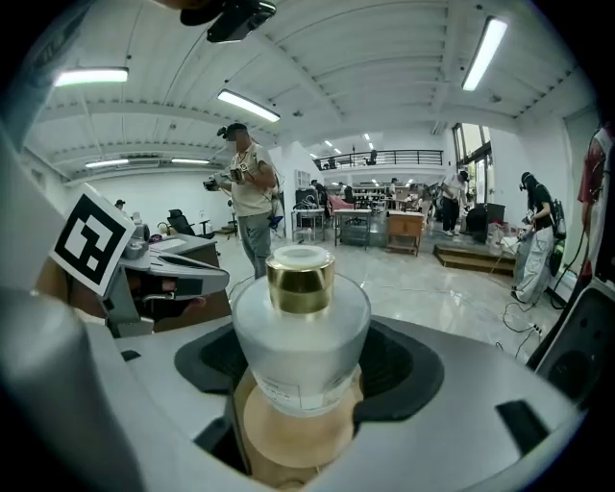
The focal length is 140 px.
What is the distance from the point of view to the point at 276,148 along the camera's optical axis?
10.825 feet

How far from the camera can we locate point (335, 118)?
2158 mm

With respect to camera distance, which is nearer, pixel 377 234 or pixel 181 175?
pixel 377 234

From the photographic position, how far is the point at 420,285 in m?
1.340

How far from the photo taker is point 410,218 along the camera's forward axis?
6.648 feet

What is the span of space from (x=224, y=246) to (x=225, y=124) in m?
2.570

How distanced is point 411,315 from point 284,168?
11.964ft

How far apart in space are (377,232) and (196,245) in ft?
9.299

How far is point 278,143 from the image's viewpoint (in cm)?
316.2

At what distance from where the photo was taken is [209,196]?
424.5 centimetres

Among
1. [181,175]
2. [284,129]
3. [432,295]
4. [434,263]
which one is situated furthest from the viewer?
[181,175]

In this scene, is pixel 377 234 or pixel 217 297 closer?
pixel 217 297

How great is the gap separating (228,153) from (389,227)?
4.407 metres

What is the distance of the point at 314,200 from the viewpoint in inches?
120.90

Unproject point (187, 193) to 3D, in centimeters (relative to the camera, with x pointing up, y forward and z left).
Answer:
(147.0, 359.2, 370.6)

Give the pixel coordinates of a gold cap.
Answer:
(301, 278)

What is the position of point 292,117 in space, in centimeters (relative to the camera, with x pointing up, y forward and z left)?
(245.7, 233.9, 28.9)

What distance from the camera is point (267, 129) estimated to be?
269.9cm
